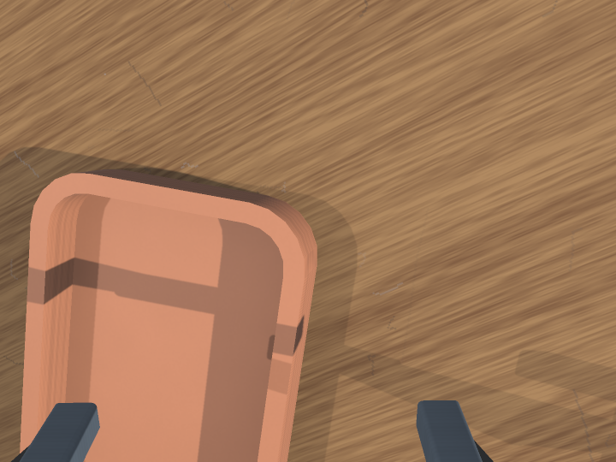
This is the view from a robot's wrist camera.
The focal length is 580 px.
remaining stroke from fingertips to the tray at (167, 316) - 4.7 centimetres.
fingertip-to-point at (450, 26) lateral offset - 4.6 centimetres to the right.
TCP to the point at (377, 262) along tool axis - 4.0 centimetres.
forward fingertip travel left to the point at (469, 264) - 3.5 centimetres.
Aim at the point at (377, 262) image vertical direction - Up.
